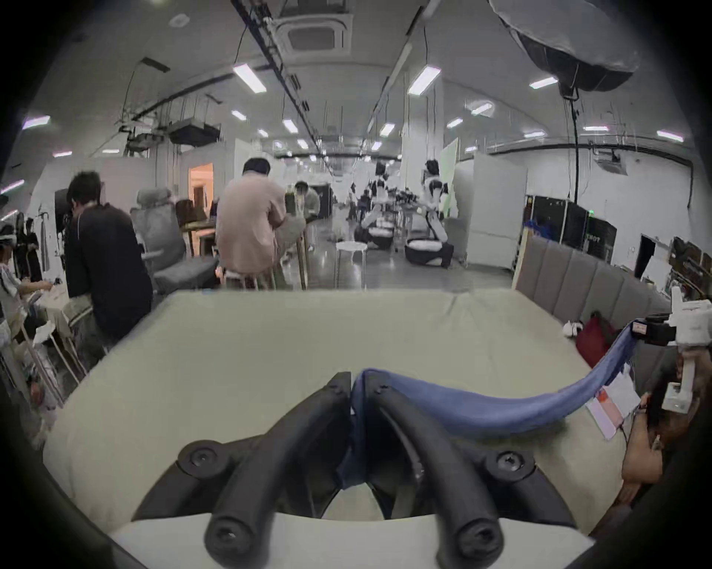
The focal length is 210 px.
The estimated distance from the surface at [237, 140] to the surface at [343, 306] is 671.8 cm.
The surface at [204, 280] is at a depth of 134.8 cm.
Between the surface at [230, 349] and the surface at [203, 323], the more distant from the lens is the surface at [203, 323].
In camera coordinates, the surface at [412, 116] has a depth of 427.4 cm.
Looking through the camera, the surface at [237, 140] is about 462.0 cm away.
